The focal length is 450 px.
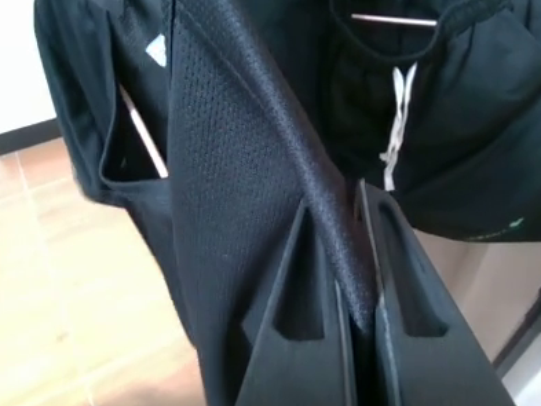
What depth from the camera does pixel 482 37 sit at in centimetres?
46.4

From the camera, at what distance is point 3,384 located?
1.19 meters

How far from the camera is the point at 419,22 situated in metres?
0.49

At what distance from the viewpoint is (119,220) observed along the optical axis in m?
1.54

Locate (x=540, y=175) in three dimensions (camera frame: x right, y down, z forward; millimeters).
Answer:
(357, -37, 557)

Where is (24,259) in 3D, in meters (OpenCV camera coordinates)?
(-0.761, 0.177, 1.444)

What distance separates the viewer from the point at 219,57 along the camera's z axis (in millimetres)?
126

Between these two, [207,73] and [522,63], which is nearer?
[207,73]

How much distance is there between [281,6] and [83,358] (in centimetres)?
109.8

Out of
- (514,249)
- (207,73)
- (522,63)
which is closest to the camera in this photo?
(207,73)

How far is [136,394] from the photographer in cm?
116.0

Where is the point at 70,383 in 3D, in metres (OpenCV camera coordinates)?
(-0.516, 0.470, 1.184)

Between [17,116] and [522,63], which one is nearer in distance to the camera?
[522,63]

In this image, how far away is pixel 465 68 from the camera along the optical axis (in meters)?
0.49

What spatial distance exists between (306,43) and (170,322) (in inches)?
38.94

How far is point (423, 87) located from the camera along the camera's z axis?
0.51 metres

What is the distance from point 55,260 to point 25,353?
11.72 inches

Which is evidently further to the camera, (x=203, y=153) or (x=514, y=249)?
(x=514, y=249)

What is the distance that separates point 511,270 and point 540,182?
266mm

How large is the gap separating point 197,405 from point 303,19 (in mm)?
987

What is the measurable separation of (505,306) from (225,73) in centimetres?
87.7

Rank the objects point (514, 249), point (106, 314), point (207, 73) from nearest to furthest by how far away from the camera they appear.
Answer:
1. point (207, 73)
2. point (514, 249)
3. point (106, 314)

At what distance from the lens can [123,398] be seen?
1156mm
